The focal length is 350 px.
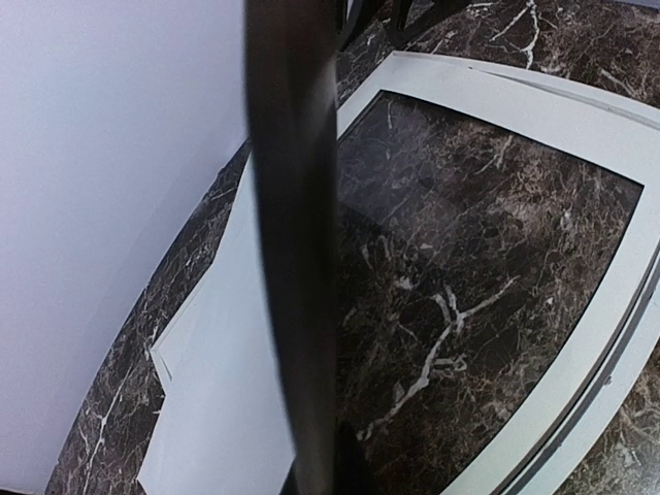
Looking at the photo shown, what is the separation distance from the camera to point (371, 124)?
338 millimetres

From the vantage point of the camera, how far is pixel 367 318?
24.5 centimetres

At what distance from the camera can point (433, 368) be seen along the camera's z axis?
202mm

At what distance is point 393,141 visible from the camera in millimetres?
310

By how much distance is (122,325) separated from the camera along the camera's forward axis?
0.471 meters

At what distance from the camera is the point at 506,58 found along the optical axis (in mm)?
279

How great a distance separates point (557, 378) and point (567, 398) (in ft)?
0.043

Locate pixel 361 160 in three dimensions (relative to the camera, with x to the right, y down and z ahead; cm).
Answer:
(3.7, -8.2, 32.1)

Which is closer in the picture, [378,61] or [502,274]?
[502,274]

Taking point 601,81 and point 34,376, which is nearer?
point 601,81

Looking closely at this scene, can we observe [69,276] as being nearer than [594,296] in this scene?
No

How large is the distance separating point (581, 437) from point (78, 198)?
1.754 feet

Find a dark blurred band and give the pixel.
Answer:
(293, 206)

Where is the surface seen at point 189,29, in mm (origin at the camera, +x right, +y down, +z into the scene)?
(-177, -294, 389)

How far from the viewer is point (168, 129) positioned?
1.400ft

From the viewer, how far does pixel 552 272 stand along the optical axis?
185mm

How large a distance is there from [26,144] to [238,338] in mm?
353

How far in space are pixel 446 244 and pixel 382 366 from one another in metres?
0.094
